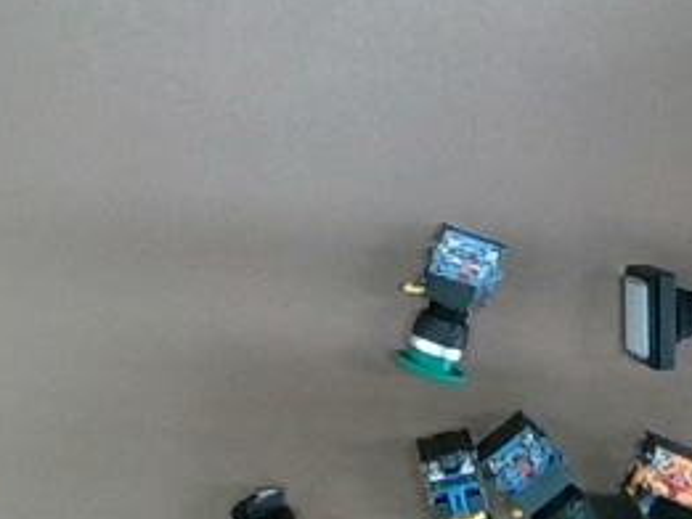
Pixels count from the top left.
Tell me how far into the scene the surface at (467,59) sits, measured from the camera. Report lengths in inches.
Approximately 21.2 inches.
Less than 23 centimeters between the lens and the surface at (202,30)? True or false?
false
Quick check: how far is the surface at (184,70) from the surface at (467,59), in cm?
Around 15.1 centimeters.
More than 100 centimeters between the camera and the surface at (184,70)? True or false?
false
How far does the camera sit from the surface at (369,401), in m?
Somewhere near 0.572 meters.
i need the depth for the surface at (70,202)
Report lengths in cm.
55.2 centimeters.
